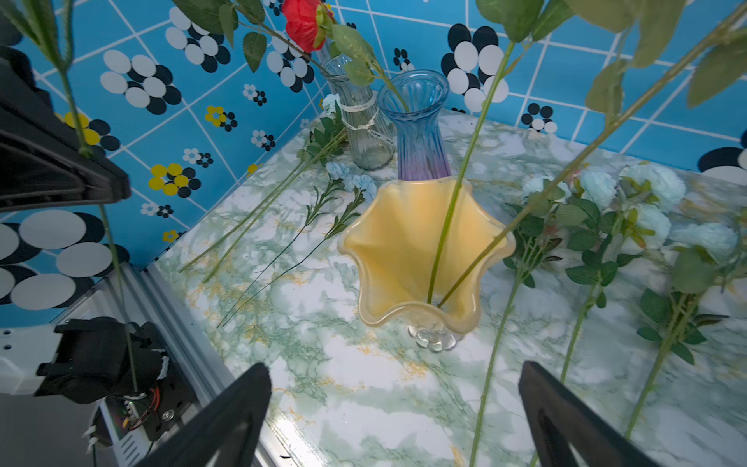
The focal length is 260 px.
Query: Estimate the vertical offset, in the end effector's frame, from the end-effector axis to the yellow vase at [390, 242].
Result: 4.9 cm down.
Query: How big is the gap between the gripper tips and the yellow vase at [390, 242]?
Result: 18.7 cm.
